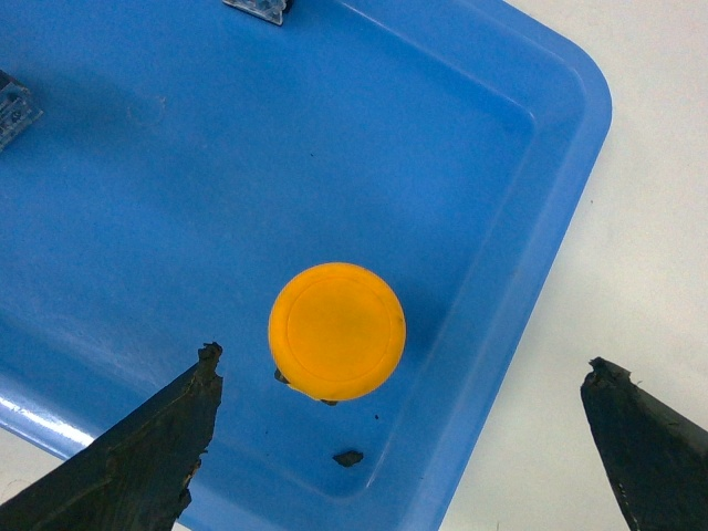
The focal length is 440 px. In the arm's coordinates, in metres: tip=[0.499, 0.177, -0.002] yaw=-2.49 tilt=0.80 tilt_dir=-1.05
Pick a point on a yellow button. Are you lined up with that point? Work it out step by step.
Yellow button: pixel (336, 330)
Spot straight below the gripper: (385, 377)
Offset right in the image ≈ -0.014 m
Offset up in the image ≈ 0.012 m
Image right, in the arm's axes = (cos(yaw), sin(yaw)) = (cos(-2.49), sin(-2.49)) = (-0.795, -0.606)
Image up, in the arm's axes = (-sin(yaw), cos(yaw)) = (0.606, -0.795)
Move = offset right × image right + offset up × image up = -0.014 × (-0.795, -0.606) + 0.012 × (0.606, -0.795) = (0.018, -0.001) m
New position = tip + move = (0.499, 0.177) + (0.018, -0.001) = (0.517, 0.176) m
Distance to move = √(0.018² + (-0.001)²) = 0.018 m
Lined up (within 0.02 m)? 0.018 < 0.02, so yes
